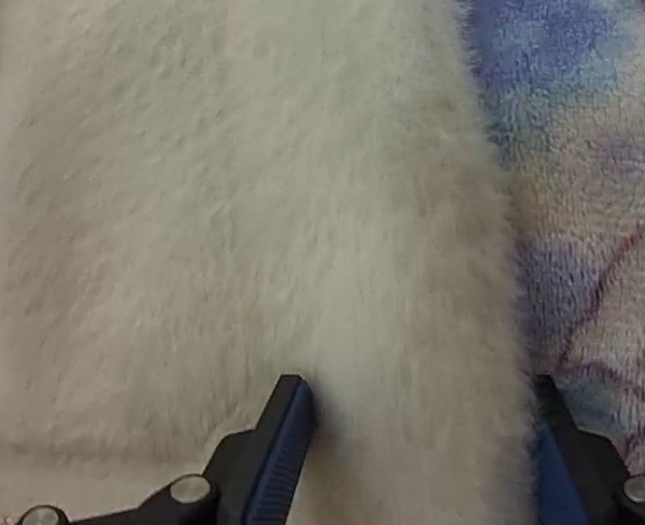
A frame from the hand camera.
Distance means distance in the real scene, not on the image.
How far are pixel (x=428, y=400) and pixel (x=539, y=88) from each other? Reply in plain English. Going straight from pixel (x=428, y=400) to pixel (x=539, y=88) covers 71 millimeters.
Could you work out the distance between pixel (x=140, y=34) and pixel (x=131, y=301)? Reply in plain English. As the crow flies, pixel (x=140, y=34) to pixel (x=131, y=301) is 72 millimeters.
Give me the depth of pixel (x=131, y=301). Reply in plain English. The z-distance from the camera to pixel (x=131, y=301) is 134 millimeters.
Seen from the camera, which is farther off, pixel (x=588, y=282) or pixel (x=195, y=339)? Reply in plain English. Of the pair pixel (x=588, y=282) and pixel (x=195, y=339), the one farther out is pixel (x=195, y=339).
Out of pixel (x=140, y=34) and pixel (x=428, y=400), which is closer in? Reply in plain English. The nearer to the camera, of pixel (x=140, y=34) and pixel (x=428, y=400), is pixel (x=428, y=400).
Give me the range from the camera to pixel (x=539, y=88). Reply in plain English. The depth at pixel (x=539, y=88) is 103 millimeters.
